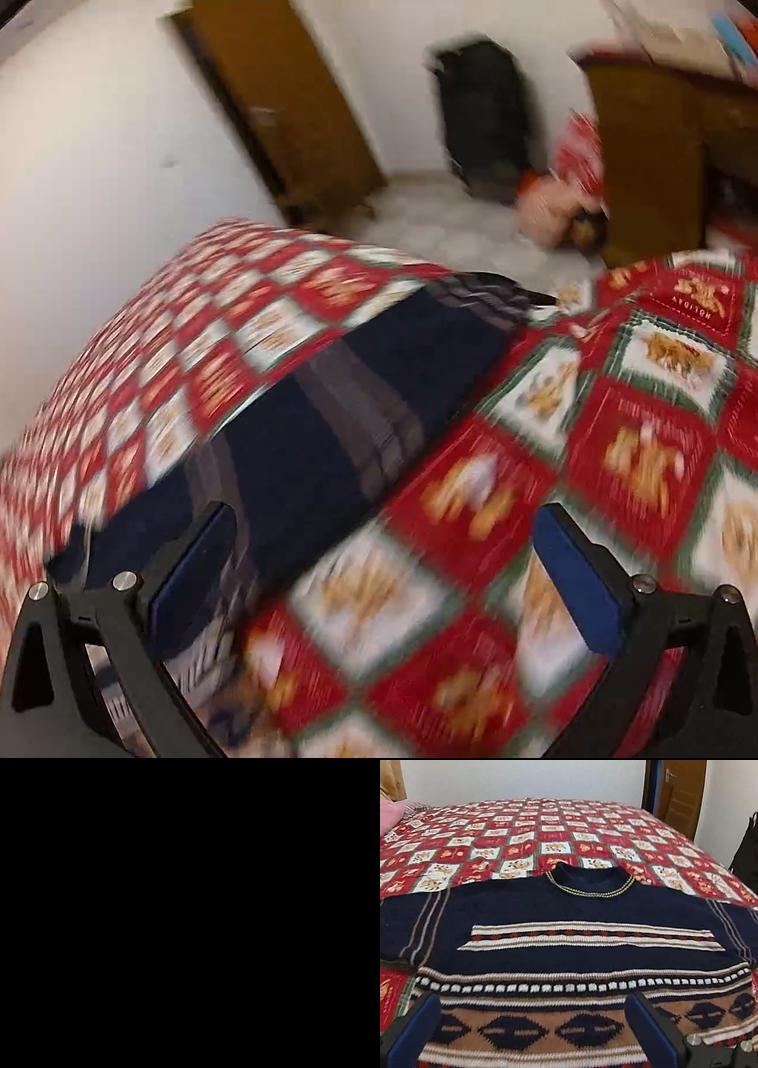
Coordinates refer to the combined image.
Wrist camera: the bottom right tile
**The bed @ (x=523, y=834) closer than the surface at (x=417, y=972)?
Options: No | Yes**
No

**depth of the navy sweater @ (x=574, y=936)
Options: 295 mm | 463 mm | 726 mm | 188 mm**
295 mm

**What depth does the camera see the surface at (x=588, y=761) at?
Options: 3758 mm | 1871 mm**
1871 mm

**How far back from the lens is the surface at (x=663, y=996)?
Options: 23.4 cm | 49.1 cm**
23.4 cm

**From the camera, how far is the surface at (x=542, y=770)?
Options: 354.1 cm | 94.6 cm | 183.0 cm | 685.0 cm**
183.0 cm

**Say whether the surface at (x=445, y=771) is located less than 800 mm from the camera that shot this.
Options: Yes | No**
No

